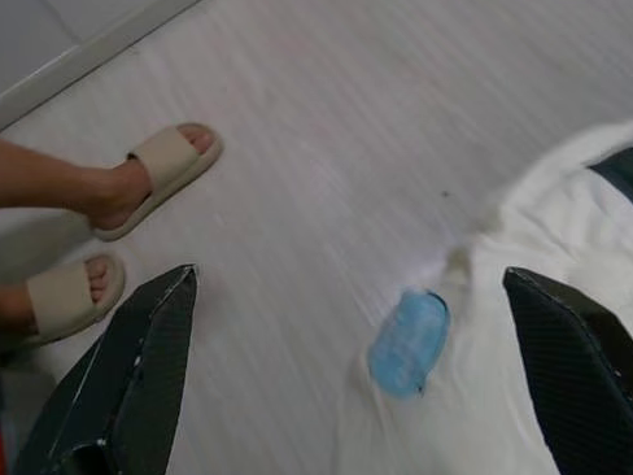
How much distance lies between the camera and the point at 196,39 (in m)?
0.971

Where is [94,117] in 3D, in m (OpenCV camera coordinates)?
(-0.414, -0.224, 0.960)

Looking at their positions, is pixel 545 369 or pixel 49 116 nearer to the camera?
pixel 545 369

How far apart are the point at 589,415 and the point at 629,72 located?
914mm

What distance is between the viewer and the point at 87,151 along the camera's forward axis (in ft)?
3.089

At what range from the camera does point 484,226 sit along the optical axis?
29.3cm

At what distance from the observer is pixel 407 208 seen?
0.785m

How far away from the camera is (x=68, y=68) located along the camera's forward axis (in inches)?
38.54

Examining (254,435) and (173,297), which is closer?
(173,297)

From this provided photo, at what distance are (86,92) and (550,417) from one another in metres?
1.056

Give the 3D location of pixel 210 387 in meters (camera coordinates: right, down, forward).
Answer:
(-0.149, 0.210, 0.746)

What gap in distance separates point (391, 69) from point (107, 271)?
1.865 feet

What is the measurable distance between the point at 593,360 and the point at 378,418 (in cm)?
21.6

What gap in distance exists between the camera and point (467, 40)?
874 millimetres

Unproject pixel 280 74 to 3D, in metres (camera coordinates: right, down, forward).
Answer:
(-0.063, -0.286, 0.910)

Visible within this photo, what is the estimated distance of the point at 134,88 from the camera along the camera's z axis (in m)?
0.963

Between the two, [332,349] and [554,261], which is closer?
[554,261]

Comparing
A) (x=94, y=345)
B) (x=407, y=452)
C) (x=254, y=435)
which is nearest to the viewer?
(x=94, y=345)

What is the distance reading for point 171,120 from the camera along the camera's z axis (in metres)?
0.923

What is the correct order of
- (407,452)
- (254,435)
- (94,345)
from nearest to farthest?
(94,345) < (407,452) < (254,435)

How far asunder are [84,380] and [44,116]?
3.497 ft

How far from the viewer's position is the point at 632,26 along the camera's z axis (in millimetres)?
842

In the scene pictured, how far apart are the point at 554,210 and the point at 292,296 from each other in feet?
1.736
